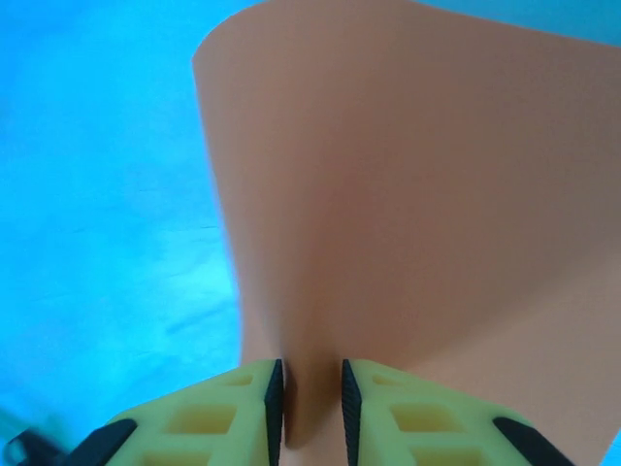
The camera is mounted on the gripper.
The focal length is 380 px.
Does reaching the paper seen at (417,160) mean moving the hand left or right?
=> From what I can see, right.
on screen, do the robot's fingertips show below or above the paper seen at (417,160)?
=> The robot's fingertips appear below the paper seen at (417,160) in the picture.
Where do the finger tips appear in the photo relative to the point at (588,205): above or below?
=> In the photo, the finger tips are below the point at (588,205).
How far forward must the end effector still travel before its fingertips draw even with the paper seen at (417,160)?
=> Looks like 0.052 m.
